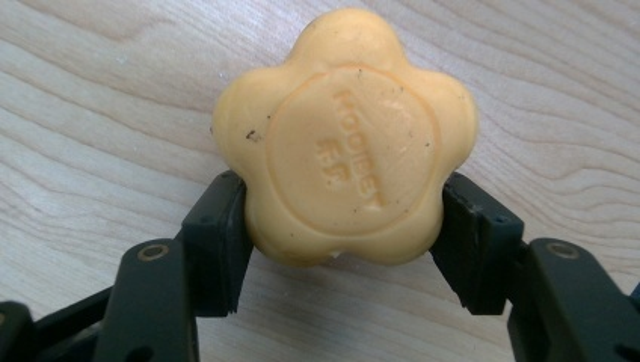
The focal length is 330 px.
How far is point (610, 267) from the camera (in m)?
0.13
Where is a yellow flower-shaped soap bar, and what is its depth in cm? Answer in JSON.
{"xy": [343, 142], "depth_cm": 6.5}
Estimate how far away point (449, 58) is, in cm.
10.9
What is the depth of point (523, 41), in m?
0.11
